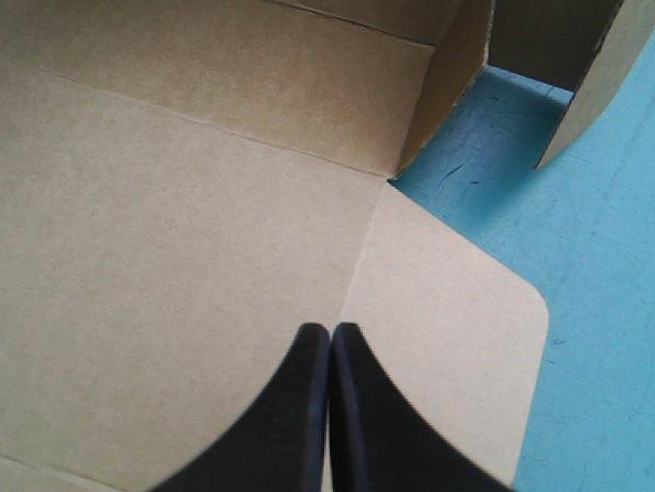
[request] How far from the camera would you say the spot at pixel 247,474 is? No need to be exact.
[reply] 0.07 metres
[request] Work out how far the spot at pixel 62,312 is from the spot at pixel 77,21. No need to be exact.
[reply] 0.17 metres
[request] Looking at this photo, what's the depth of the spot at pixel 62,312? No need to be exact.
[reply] 0.27 metres
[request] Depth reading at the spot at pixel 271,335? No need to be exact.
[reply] 0.27 metres
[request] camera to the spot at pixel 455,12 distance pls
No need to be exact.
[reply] 0.30 metres
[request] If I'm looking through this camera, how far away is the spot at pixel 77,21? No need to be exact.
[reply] 0.32 metres
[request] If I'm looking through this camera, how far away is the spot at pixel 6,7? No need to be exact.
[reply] 0.32 metres
